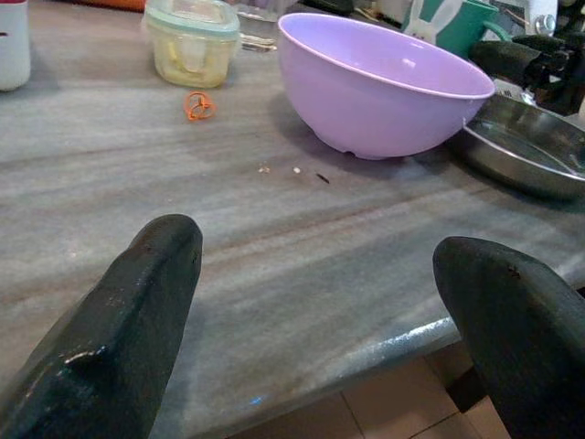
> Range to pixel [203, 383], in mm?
118 mm.
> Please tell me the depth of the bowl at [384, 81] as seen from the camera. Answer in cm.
19.0 cm.
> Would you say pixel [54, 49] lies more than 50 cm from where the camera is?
No.
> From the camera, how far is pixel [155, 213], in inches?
6.7 in.
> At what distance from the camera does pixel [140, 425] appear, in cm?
6.7 cm.
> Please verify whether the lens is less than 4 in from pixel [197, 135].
No.
